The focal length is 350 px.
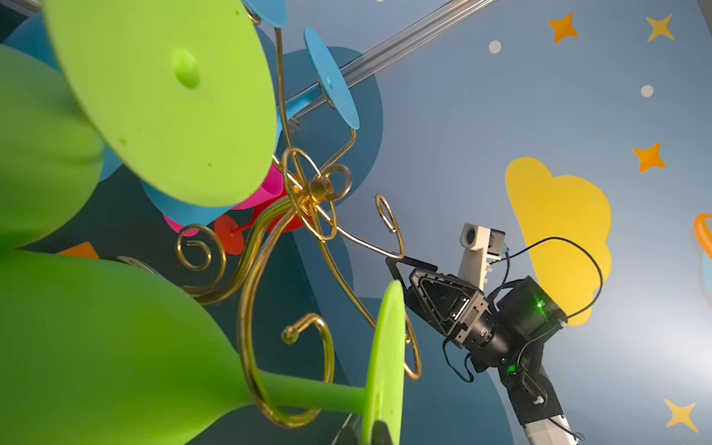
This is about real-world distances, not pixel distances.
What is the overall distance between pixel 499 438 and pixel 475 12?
0.894 m

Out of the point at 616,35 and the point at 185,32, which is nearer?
the point at 185,32

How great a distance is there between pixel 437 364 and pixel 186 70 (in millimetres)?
855

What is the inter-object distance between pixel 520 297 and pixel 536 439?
171mm

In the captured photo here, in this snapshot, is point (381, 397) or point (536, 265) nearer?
point (381, 397)

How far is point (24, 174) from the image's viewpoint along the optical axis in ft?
0.409

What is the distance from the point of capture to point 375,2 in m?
0.687

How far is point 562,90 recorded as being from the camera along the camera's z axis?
2.445 ft

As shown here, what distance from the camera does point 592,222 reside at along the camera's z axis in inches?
28.86

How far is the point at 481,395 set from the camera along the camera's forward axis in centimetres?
80.8

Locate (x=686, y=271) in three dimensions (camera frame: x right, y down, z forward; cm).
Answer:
(64.9, 9.0, 68.8)

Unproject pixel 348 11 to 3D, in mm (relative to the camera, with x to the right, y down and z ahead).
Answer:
(-14, -365, 683)

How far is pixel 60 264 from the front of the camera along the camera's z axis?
0.132 meters

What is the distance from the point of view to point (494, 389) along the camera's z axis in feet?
2.621

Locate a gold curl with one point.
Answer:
[294,413]

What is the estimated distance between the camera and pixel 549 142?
0.755 meters

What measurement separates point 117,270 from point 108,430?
0.166ft
